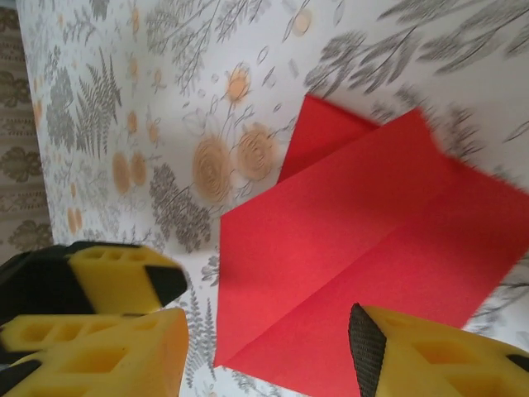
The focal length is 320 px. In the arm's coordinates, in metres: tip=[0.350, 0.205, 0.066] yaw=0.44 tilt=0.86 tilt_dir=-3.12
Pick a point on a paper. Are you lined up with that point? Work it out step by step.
Paper: pixel (416, 235)
Where the gripper would land if lowered straight down: (364, 274)
Offset right in the picture ≈ 0.019 m
Offset up in the picture ≈ 0.019 m
Picture right, in the arm's axes = (cos(yaw), sin(yaw)) = (cos(0.44), sin(0.44)) = (0.905, 0.426)
Picture up, in the arm's axes = (-sin(yaw), cos(yaw)) = (-0.426, 0.905)
Move = offset right × picture right + offset up × picture up = 0.019 × (0.905, 0.426) + 0.019 × (-0.426, 0.905) = (0.009, 0.025) m
Goal = tip + move = (0.350, 0.205) + (0.009, 0.025) = (0.359, 0.230) m
Length of the move = √(0.009² + 0.025²) = 0.027 m
Lined up (within 0.02 m)? 0.027 ≥ 0.02, so no
